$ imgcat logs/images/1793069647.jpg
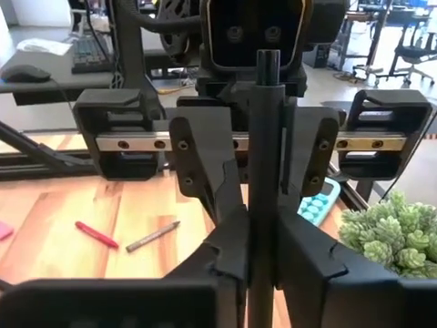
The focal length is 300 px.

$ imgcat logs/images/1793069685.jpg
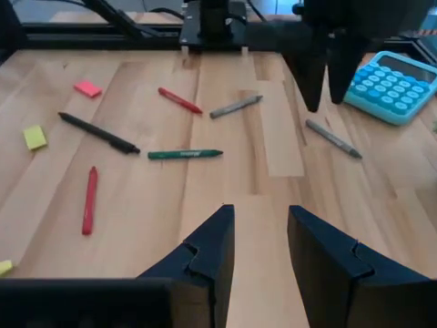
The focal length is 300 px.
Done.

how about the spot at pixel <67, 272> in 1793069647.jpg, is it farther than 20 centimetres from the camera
Yep.
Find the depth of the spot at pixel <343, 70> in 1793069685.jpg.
Roughly 31.5 centimetres.
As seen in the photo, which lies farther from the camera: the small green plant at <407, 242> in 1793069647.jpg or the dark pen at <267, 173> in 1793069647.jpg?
The small green plant.
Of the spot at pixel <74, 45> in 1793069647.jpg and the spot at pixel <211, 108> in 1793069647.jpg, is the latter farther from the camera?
Nope.
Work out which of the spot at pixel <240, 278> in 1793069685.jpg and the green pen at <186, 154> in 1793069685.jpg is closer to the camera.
The spot at pixel <240, 278> in 1793069685.jpg.
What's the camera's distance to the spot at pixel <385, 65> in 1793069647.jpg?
Roughly 449.9 centimetres.
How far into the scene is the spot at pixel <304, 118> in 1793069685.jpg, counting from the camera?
Roughly 40.3 centimetres.
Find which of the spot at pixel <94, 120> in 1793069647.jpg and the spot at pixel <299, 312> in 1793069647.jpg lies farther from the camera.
The spot at pixel <94, 120> in 1793069647.jpg.
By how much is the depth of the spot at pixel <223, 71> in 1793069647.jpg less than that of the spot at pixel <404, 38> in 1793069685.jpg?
37.5 centimetres.
